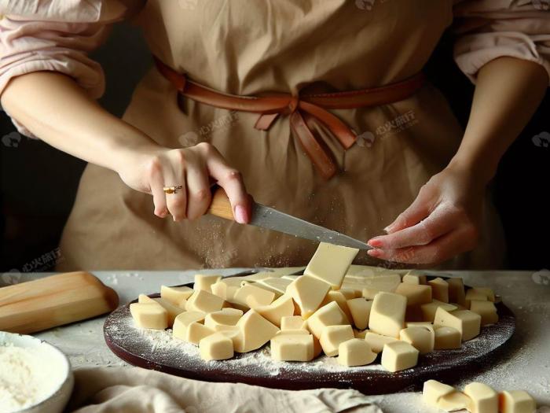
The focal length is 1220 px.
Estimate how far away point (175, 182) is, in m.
1.277
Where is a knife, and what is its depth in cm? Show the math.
Position in the image: (283, 222)
Opposite edges: (212, 201), (371, 247)
Size in pixels = sqrt((371 - 212)^2 + (247 - 201)^2) = 166 px
True size: about 17.5 cm
Distance from the camera = focal length * true size / size in pixels = 1220 * 17.5 / 166 = 128.6 cm
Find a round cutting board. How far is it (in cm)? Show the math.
Position in the image: (298, 371)
Opposite edges: (107, 343), (493, 362)
Size in pixels = sqrt((493 - 107)^2 + (362 - 343)^2) = 386 px
True size: about 39.0 cm
Distance from the camera = focal length * true size / size in pixels = 1220 * 39.0 / 386 = 123.3 cm
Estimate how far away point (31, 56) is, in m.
1.450
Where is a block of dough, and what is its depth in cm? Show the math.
Position in the image: (331, 263)
Opposite edges: (305, 274), (357, 248)
Size in pixels = sqrt((357 - 305)^2 + (274 - 248)^2) = 58 px
True size: about 6.3 cm
Distance from the camera = focal length * true size / size in pixels = 1220 * 6.3 / 58 = 132.5 cm
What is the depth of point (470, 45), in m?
1.634
